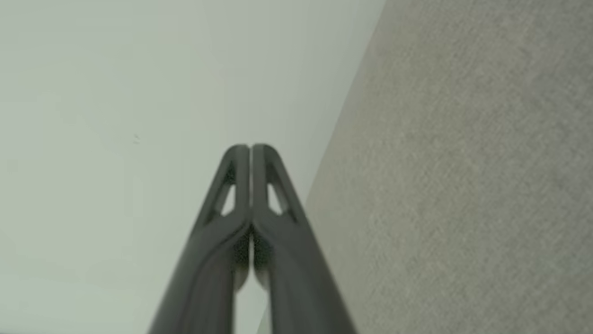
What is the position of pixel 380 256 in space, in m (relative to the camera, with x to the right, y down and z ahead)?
(0.056, 0.059, 0.312)

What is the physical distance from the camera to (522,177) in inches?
7.97

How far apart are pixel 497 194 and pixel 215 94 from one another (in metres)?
0.457

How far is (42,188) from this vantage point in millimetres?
637

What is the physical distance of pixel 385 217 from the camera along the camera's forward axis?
12.40 inches

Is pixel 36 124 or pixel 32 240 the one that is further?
pixel 32 240

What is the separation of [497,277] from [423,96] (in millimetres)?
123

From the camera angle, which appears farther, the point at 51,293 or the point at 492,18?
the point at 51,293

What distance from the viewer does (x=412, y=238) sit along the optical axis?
0.910 feet

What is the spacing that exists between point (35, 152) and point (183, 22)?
0.293m

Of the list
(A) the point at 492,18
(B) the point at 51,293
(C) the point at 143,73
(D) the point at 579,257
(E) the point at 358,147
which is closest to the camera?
(D) the point at 579,257

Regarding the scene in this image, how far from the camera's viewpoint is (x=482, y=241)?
0.221 meters

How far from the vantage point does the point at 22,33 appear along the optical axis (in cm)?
51.0

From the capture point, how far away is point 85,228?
691mm

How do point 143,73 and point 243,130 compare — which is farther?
point 243,130

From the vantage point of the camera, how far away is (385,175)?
32.4cm

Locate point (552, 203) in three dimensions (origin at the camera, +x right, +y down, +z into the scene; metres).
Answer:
(0.101, 0.014, 0.187)

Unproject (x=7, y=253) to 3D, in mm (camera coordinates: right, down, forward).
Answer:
(-492, 149, 705)

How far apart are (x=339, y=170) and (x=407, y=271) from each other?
0.166 m

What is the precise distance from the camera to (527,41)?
209 millimetres

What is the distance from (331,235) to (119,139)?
0.357 metres

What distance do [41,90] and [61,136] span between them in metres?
0.072

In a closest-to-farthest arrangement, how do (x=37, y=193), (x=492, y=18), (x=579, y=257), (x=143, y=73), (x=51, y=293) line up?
1. (x=579, y=257)
2. (x=492, y=18)
3. (x=143, y=73)
4. (x=37, y=193)
5. (x=51, y=293)
